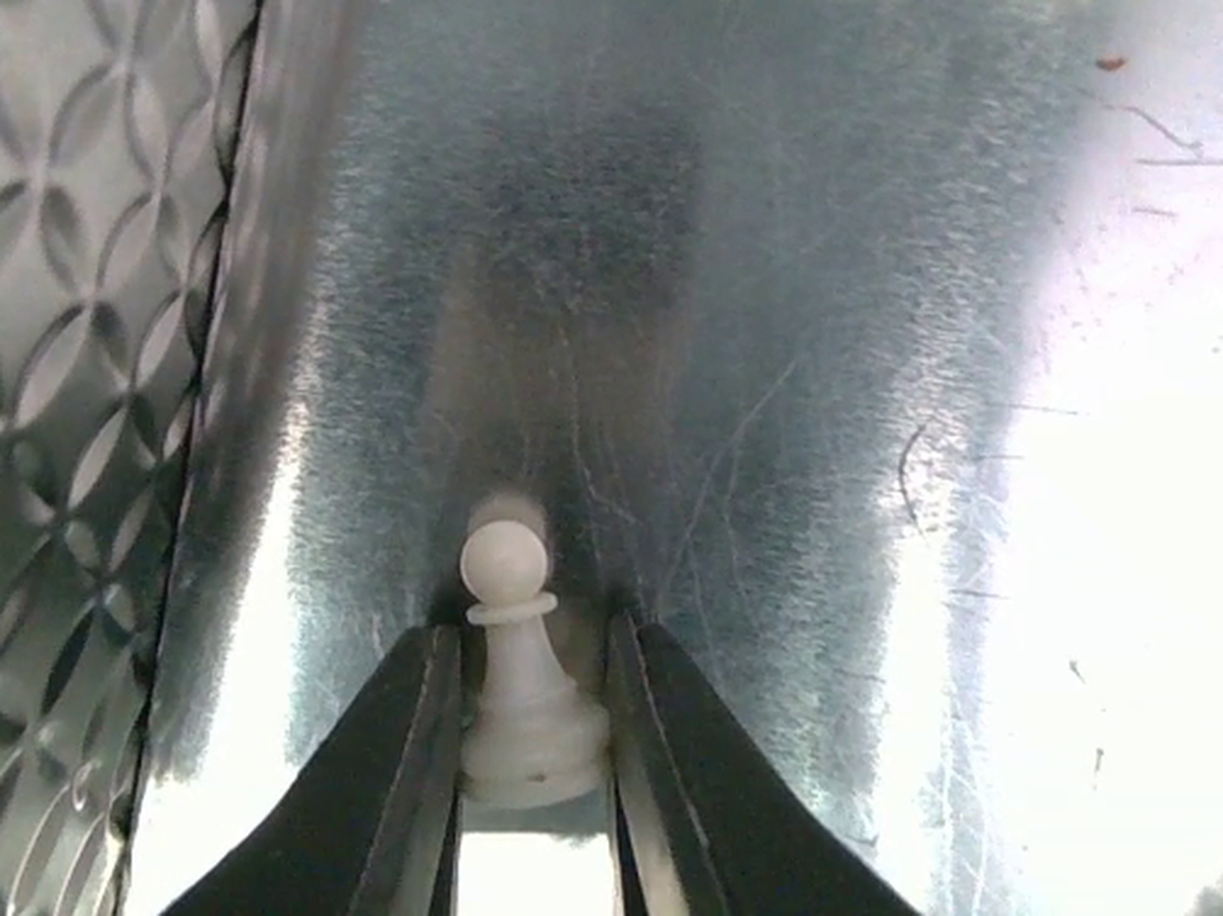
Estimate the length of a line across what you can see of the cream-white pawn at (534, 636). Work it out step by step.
Real size ≈ 2.5 cm
Edges: (534, 532), (534, 805)
Apparent size = 805 − 532 = 273 px
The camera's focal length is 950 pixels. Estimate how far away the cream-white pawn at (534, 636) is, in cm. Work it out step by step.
Distance = focal length × real size ÷ apparent size = 950 × 2.5 ÷ 273 = 8.7 cm
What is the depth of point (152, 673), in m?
0.099
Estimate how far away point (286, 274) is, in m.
0.094
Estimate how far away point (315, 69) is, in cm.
9.1
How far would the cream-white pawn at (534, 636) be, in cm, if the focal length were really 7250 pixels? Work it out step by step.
Distance = focal length × real size ÷ apparent size = 7250 × 2.5 ÷ 273 = 66.4 cm
